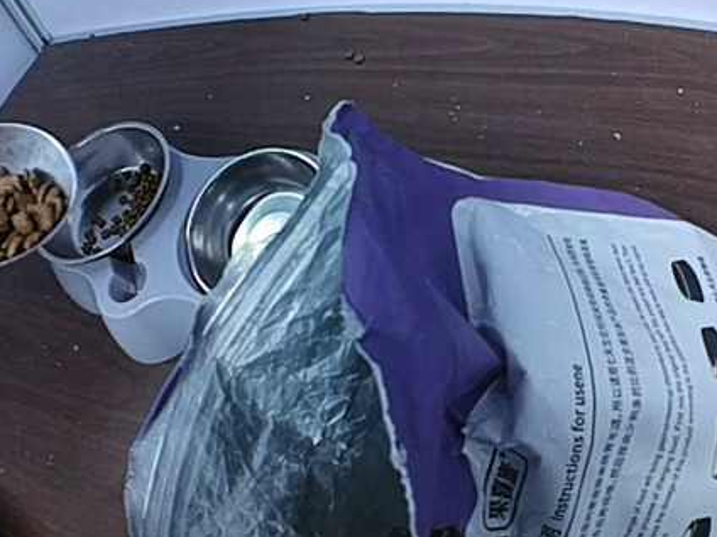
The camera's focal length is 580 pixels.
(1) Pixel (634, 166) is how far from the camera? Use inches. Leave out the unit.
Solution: 15.8
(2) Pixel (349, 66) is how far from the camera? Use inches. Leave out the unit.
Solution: 20.9
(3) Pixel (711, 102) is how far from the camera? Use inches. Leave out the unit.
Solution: 16.2
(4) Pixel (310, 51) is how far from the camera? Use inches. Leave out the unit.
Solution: 22.0
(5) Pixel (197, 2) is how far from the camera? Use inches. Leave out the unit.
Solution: 25.6
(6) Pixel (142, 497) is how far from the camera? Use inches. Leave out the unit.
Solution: 5.6
